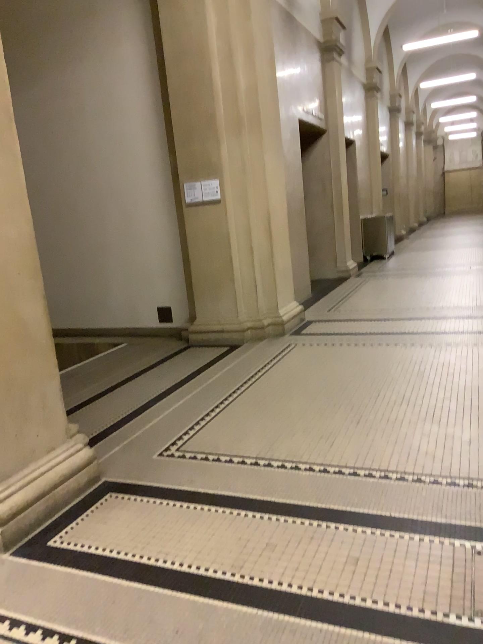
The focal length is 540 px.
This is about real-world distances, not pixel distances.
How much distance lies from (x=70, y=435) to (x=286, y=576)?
5.00 feet

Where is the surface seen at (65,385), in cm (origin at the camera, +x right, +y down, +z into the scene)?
(-159, 63, 486)

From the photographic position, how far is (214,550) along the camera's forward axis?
229 centimetres

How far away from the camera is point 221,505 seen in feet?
8.80

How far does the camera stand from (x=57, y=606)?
2.05m

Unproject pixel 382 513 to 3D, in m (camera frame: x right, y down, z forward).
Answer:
(0.66, 0.92, 2.47)

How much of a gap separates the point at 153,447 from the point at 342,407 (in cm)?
133

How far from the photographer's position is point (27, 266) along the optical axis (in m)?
2.73

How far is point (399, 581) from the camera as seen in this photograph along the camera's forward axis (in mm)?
2014

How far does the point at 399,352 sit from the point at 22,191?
354cm

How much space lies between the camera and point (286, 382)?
4.41 metres

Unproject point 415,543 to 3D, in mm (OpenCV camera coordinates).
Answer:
(727, 951, 2230)

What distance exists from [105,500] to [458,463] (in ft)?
6.16

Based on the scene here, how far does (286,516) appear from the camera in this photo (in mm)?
2525

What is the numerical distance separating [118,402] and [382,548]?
2.67m

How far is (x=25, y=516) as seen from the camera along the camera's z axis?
2.57m

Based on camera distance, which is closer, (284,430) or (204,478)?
(204,478)

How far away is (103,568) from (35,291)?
4.56 feet

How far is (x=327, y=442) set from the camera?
127 inches
